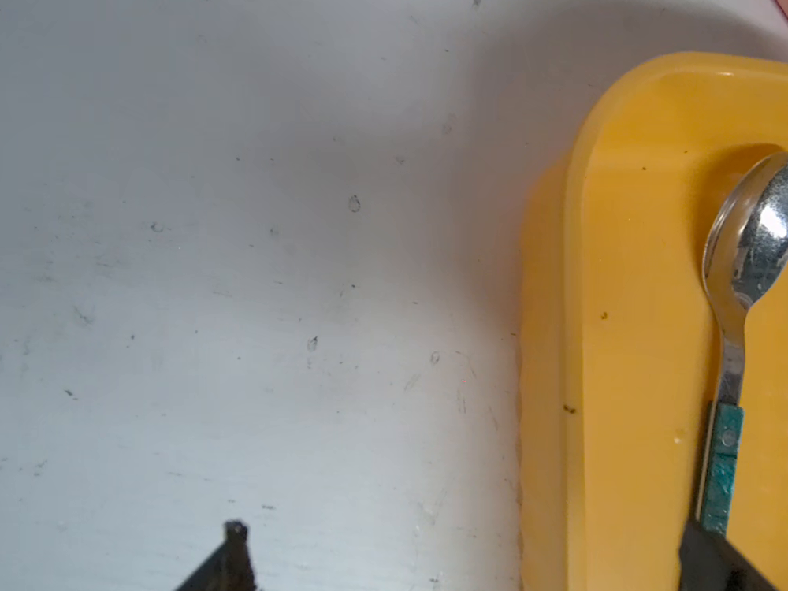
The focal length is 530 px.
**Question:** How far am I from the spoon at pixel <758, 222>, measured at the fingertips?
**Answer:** The fingertips are 177 mm from the spoon at pixel <758, 222>.

